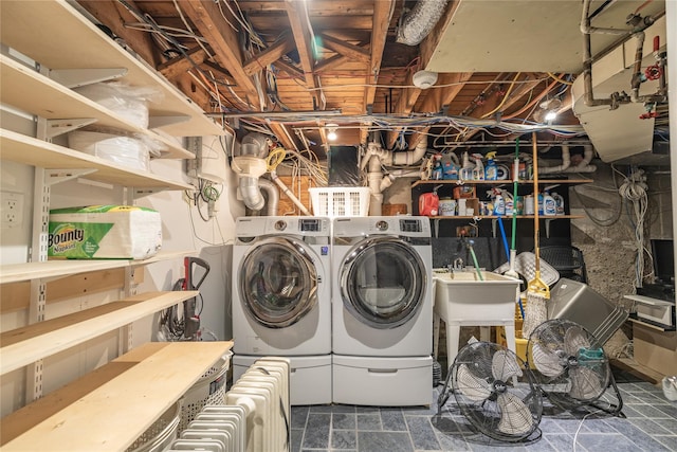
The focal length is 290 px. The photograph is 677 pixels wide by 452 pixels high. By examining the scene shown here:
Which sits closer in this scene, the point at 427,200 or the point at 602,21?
the point at 602,21

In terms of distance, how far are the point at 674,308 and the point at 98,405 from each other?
4.18 metres

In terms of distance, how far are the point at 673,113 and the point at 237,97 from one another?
2348 millimetres

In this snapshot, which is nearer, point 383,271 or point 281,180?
point 383,271

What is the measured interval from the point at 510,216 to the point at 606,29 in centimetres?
224

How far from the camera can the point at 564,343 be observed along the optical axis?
2.28 metres

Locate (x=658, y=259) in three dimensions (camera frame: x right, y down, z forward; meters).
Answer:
(3.47, 0.37, 3.18)

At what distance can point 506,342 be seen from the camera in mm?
2697

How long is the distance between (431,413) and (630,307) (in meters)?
2.87

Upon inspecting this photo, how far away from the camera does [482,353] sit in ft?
6.93

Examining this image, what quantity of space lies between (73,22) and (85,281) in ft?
3.32

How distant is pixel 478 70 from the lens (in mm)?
1781

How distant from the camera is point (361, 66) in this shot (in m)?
2.12

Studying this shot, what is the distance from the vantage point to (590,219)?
3506 mm

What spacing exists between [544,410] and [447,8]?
9.53 feet

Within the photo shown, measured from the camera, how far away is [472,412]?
88.4 inches

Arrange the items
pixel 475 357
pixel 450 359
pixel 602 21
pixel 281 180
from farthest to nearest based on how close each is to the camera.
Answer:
1. pixel 281 180
2. pixel 450 359
3. pixel 475 357
4. pixel 602 21

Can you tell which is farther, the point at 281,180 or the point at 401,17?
the point at 281,180

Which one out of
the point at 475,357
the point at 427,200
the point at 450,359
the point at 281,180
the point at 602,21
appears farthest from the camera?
the point at 281,180

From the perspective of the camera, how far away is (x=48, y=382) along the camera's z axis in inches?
45.1

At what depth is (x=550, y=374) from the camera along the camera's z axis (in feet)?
7.45

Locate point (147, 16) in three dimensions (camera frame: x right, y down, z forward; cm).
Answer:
(-102, -112, 156)

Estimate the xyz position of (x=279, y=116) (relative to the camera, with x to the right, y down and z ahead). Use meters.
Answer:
(-0.46, -0.86, 2.32)
